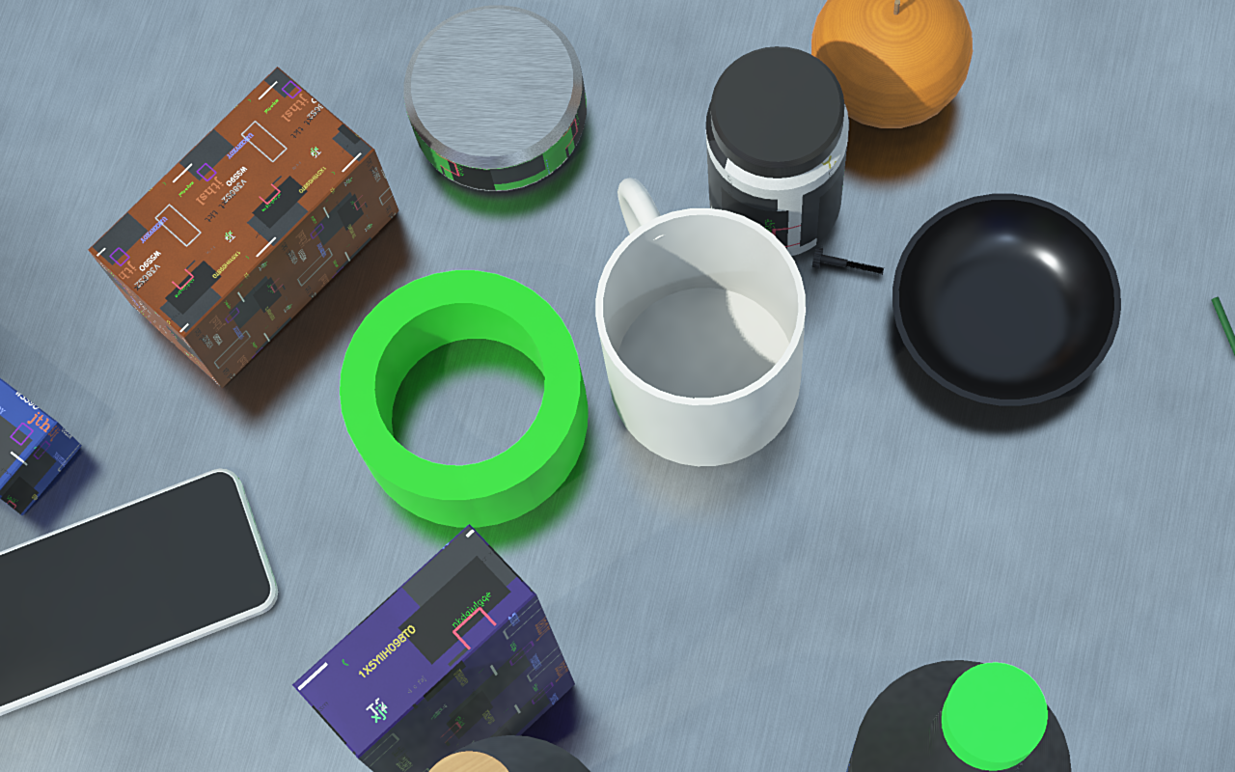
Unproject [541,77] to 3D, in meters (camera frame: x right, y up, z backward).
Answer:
(-0.036, 0.145, -1.016)

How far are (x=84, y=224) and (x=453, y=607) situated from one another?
361mm

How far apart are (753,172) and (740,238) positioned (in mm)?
31

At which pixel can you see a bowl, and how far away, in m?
(1006, 299), 1.001 m

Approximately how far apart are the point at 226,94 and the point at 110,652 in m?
0.281

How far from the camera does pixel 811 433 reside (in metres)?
0.991

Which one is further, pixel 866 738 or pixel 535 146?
pixel 535 146

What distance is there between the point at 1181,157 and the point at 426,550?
1.311 feet

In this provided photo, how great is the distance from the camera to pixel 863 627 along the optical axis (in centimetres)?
96.2

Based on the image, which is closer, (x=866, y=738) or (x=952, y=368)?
(x=866, y=738)

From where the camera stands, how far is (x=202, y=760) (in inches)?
37.82

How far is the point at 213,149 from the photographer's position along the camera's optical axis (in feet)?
3.193

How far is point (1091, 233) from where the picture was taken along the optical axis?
3.241ft

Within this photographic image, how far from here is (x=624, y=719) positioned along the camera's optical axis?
95.5 centimetres

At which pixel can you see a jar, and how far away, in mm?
(779,144), 922 mm

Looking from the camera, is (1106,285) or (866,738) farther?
(1106,285)

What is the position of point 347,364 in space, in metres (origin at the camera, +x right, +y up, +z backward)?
(-0.120, 0.010, -0.964)

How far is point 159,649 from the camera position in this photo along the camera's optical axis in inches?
38.21

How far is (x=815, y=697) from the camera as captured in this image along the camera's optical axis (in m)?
0.953
